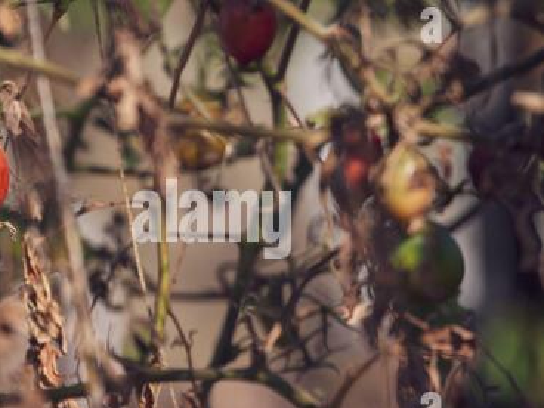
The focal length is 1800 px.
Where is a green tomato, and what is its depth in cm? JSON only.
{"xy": [430, 263], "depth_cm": 79.2}
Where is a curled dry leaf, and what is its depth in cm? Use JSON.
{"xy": [46, 339], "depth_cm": 82.1}
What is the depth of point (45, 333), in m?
0.822
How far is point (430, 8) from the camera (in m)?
0.909
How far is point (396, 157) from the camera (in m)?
0.785
